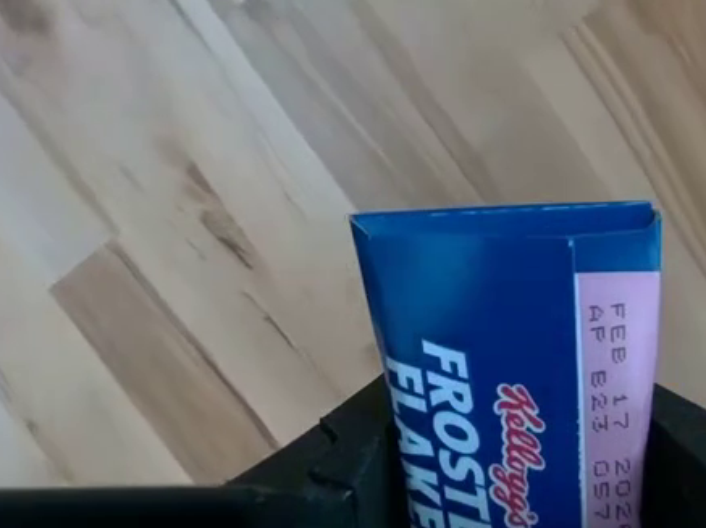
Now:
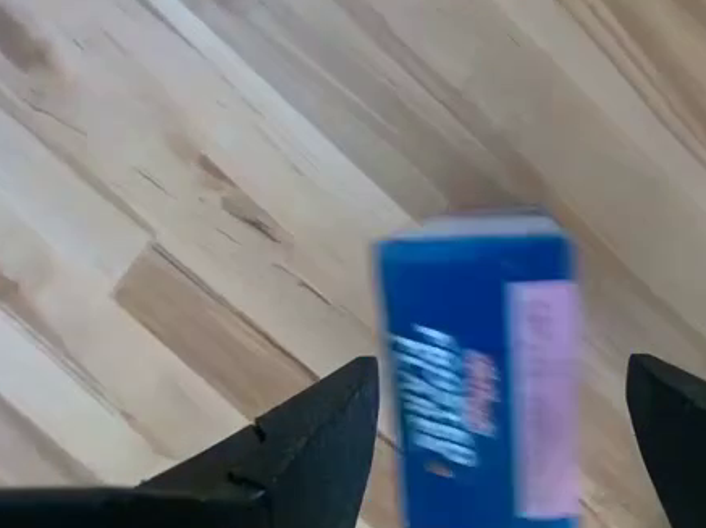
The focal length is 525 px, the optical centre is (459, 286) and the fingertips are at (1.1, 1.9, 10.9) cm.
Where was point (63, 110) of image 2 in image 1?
[50, 83]
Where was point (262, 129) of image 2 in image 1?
[261, 148]
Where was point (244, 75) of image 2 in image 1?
[257, 91]
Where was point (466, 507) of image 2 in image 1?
out of view
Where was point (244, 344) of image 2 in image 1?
[188, 372]
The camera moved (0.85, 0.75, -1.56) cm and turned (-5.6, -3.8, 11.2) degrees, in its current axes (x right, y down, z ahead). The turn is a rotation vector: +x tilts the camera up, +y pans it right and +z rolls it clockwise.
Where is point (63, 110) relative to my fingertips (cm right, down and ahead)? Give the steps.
Same point in image 1: (50, 83)
Lens distortion: small
Corrected for the turn = (50, 83) rotated by (5.6, 3.8, -11.2) degrees = (55, 114)
Parallax in x = 55 - 63 = -8 px, too small to triangulate
Estimated depth ~ 23.9 cm
Right of the camera ~ -18.3 cm
Down from the camera ~ -8.1 cm
From the fingertips = (right, down, depth) - fingertips = (-18.3, -8.1, 23.9) - (1.1, 1.9, 10.9) = (-19.4, -10.0, 13.0) cm
Between the fingers? no
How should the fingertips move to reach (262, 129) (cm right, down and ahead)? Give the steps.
Same point in image 1: (261, 148)
Lens distortion: small
Corrected for the turn = (261, 148) rotated by (5.6, 3.8, -11.2) degrees = (267, 134)
Parallax in x = 267 - 262 = 5 px, too small to triangulate
Estimated depth ~ 23.2 cm
Right of the camera = (x - centre x) * depth / focal length = (262 - 459) * 23.2 / 525 = -8.7 cm
Down from the camera = (y - centre y) * depth / focal length = (129 - 286) * 23.2 / 525 = -6.9 cm
From the fingertips = (right, down, depth) - fingertips = (-8.7, -6.9, 23.2) - (1.1, 1.9, 10.9) = (-9.8, -8.8, 12.3) cm
Between the fingers? no
